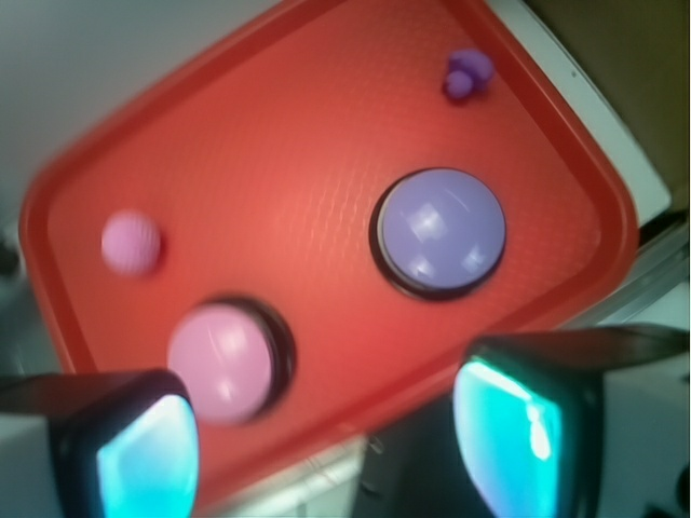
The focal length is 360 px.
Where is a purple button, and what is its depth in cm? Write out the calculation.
Pixel: (441, 230)
Opposite edges: (389, 269), (492, 192)
Span in the image = sqrt((492 - 389)**2 + (269 - 192)**2) = 129 px
Actual span ~ 7.7 cm
Distance from the camera = focal length * actual span / span in the image = 360 * 7.7 / 129 = 21.5 cm
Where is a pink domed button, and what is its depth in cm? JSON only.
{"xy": [222, 362], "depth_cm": 22.0}
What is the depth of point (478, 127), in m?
0.249
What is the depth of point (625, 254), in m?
0.216
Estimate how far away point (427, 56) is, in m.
0.260
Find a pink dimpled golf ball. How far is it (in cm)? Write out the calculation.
Pixel: (131, 243)
Opposite edges: (130, 212), (130, 275)
Span in the image = 275 - 212 = 63 px
Actual span ~ 4.7 cm
Distance from the camera = focal length * actual span / span in the image = 360 * 4.7 / 63 = 26.9 cm
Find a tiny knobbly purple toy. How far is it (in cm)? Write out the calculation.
Pixel: (466, 75)
Opposite edges: (448, 74), (493, 74)
Span in the image = 493 - 448 = 45 px
Actual span ~ 3.0 cm
Distance from the camera = focal length * actual span / span in the image = 360 * 3.0 / 45 = 24.0 cm
